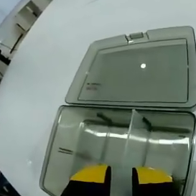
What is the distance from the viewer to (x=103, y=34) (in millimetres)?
295

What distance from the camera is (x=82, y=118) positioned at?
209 millimetres

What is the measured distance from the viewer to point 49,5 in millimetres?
814

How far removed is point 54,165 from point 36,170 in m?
0.101

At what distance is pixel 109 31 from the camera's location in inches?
11.30

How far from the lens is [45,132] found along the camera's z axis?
269 millimetres

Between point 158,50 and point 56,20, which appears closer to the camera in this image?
point 158,50

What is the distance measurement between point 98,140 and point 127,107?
74 mm

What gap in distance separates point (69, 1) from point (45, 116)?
0.541 meters

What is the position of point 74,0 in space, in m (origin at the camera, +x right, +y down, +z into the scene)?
(-0.115, -0.406, 0.544)

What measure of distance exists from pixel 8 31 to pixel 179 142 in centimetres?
525.6

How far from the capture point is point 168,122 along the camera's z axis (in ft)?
0.447

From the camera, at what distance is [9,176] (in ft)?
0.970

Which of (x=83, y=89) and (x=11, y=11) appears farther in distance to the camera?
(x=11, y=11)

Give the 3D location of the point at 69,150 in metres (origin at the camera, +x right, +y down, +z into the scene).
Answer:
(-0.042, 0.072, 0.201)

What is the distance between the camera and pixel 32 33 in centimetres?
66.5

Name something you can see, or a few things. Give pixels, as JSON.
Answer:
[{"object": "divider", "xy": [130, 131]}]
